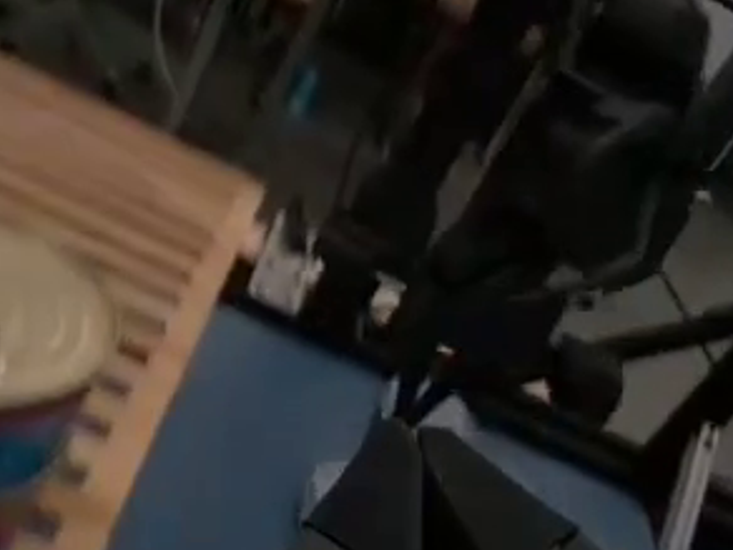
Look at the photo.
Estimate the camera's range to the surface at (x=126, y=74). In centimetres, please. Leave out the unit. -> 334.0
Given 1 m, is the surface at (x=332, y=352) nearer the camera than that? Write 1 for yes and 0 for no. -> 1
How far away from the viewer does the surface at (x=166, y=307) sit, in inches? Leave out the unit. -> 15.7
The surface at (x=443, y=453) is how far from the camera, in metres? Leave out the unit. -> 0.096
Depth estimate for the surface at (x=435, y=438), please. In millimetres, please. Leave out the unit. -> 102
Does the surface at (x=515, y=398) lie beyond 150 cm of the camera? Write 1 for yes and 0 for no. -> 0
